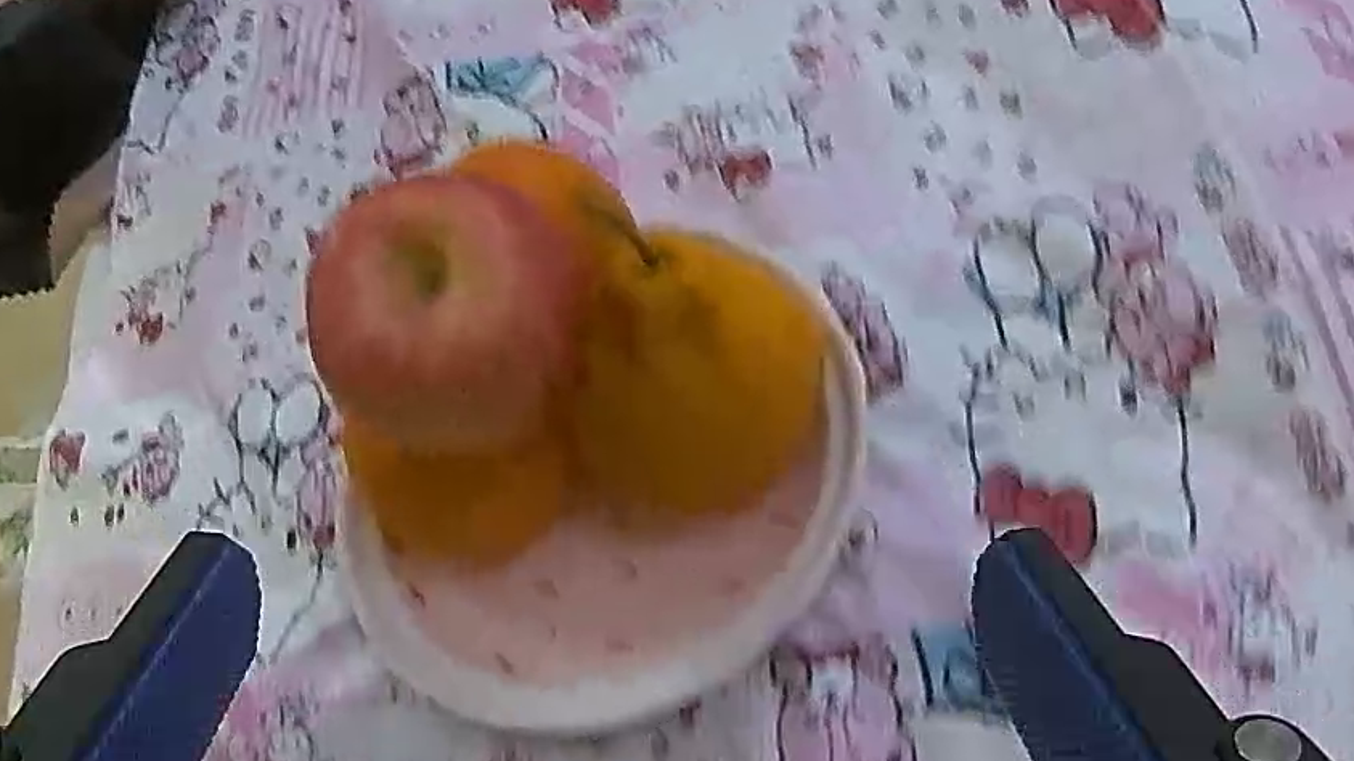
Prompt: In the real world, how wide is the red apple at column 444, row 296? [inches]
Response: Something like 3.0 inches.

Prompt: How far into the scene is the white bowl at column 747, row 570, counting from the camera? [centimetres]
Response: 31.6 centimetres.

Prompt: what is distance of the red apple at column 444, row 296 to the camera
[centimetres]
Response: 26.3 centimetres or so.

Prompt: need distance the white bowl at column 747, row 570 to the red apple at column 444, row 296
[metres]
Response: My estimate is 0.139 metres.

